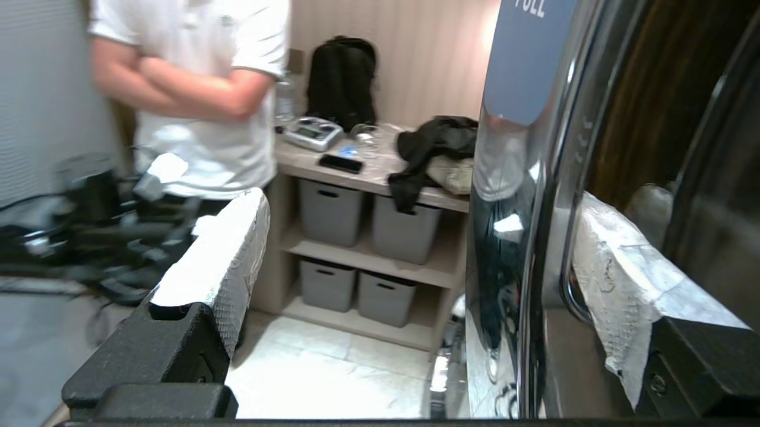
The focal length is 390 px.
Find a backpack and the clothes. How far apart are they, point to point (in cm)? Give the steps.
Backpack: at (341, 76), depth ≈ 129.8 cm
Clothes: at (439, 145), depth ≈ 121.0 cm
Difference across the image ≈ 40.0 cm
Depth difference = 129.8 - 121.0 = 8.8 cm
Distance = sqrt(difference across the image^2 + depth difference^2) = sqrt(40.0^2 + 8.8^2) = 41.0 cm
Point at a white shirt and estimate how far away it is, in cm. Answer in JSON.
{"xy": [198, 40], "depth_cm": 93.2}
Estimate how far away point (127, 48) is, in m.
0.948
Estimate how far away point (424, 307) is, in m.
1.899
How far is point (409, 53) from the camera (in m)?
1.422
